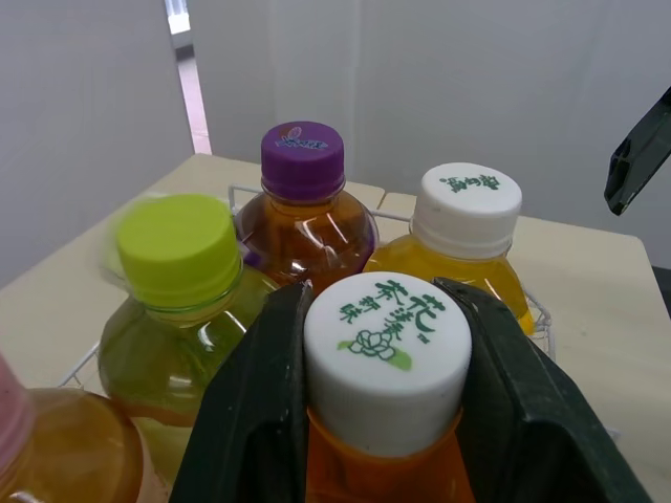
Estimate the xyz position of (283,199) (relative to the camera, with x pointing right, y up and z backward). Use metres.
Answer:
(-0.020, 0.020, -0.157)

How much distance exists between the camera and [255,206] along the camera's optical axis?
172 millimetres

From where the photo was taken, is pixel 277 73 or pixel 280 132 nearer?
pixel 280 132

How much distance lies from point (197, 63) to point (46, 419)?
0.91 m

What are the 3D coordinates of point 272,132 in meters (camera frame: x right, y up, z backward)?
(-0.025, 0.045, -0.156)

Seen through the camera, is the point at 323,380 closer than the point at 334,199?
Yes

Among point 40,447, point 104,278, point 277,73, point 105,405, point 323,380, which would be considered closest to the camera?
point 323,380

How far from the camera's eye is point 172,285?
10.5 cm

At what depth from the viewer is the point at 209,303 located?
0.374ft

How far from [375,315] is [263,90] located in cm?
84.1

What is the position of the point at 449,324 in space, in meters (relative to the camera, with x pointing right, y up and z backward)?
(0.020, -0.013, -0.075)

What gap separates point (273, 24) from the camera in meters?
0.76

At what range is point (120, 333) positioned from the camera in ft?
0.42

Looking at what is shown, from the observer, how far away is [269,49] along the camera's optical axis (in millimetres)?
777

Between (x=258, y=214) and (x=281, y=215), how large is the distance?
1.2 cm

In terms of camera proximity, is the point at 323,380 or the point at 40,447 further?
the point at 40,447

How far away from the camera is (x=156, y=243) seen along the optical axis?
10.5cm

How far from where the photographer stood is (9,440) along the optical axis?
8.5 cm

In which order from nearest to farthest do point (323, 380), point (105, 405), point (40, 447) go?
point (323, 380) < point (40, 447) < point (105, 405)

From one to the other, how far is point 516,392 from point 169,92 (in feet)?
2.95

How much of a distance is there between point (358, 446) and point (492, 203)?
8.4 centimetres

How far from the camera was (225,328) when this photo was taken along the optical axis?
0.393 feet
